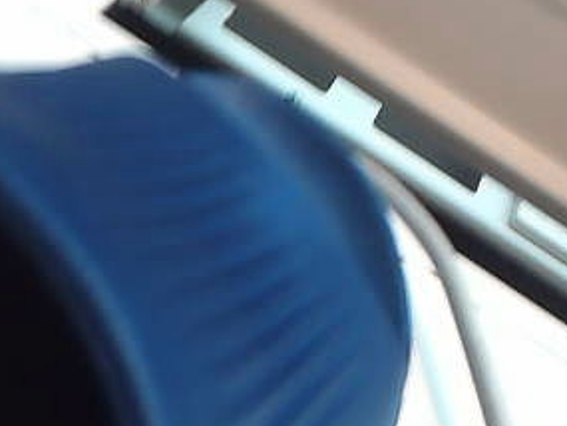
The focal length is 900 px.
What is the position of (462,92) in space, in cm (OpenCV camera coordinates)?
(6.8, -4.6, 34.3)

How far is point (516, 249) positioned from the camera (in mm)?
298

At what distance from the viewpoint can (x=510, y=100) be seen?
0.340 metres

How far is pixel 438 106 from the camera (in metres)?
0.341

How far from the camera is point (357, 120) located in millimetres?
305

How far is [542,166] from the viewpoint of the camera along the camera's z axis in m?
0.343

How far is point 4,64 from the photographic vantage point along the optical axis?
0.807 feet

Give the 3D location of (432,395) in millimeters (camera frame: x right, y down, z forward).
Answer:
(39, 47, 235)

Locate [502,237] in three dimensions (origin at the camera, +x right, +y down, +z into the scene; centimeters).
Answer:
(7.3, 0.8, 30.0)

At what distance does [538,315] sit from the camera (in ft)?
0.915

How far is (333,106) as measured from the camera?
0.303 m

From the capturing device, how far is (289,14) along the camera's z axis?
13.15 inches
